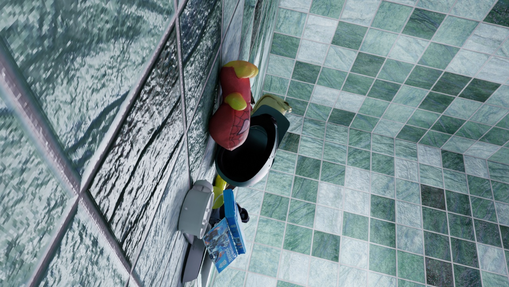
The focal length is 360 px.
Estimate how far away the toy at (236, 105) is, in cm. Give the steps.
Endpoints: (243, 60), (225, 148)
Physical size ≈ 21.6 cm
Apparent size = √((243 − 225)² + (148 − 60)²) = 90 px
Depth = focal length × physical size / apparent size = 360 × 21.6 / 90 = 86.4 cm
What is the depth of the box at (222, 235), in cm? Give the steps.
Endpoints: (230, 189), (219, 272)
Physical size ≈ 24.5 cm
Apparent size = √((230 − 219)² + (272 − 189)²) = 84 px
Depth = focal length × physical size / apparent size = 360 × 24.5 / 84 = 105.0 cm
